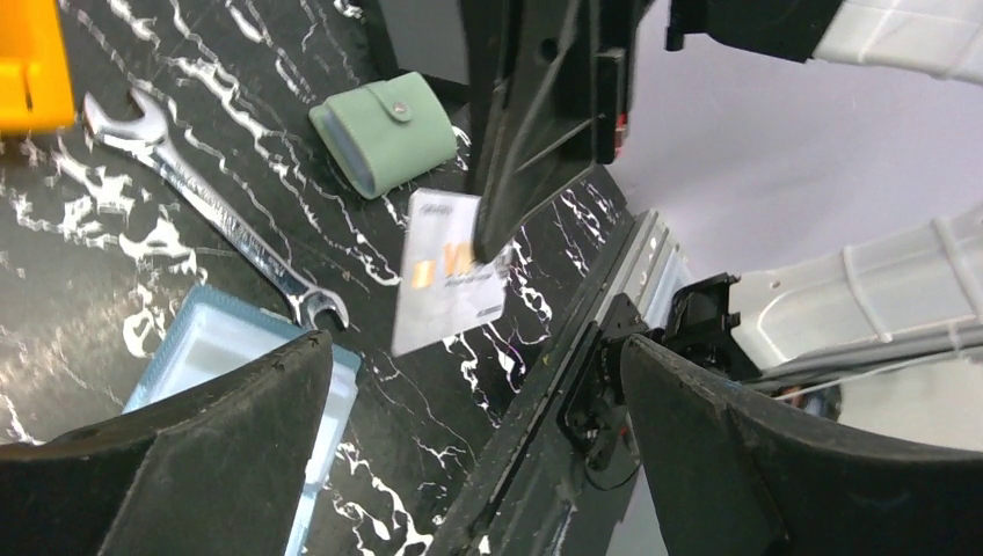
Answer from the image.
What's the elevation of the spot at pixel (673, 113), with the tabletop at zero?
about 9.3 cm
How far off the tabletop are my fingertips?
about 18.1 cm
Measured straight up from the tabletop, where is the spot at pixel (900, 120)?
about 28.1 cm
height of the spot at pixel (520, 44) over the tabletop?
about 19.9 cm
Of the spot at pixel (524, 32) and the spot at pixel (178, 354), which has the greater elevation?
the spot at pixel (524, 32)
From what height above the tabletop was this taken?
about 28.9 cm
